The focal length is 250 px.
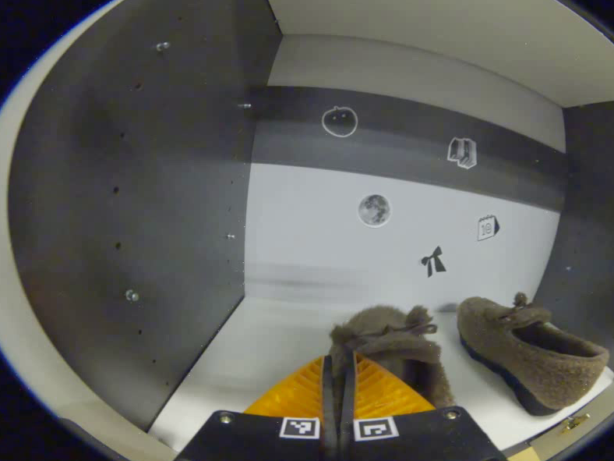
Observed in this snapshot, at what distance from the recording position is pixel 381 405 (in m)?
0.07

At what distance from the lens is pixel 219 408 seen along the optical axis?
0.484 ft

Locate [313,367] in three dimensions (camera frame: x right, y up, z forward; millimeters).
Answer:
(2, -87, 120)

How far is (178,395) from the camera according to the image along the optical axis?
0.480 ft

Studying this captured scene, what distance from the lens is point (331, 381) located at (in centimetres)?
10.1

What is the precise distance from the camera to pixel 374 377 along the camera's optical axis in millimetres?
100

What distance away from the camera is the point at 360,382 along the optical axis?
98 mm

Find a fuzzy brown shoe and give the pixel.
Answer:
[389, 345]

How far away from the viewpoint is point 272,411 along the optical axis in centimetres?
7.5

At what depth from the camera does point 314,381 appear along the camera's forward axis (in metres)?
0.10
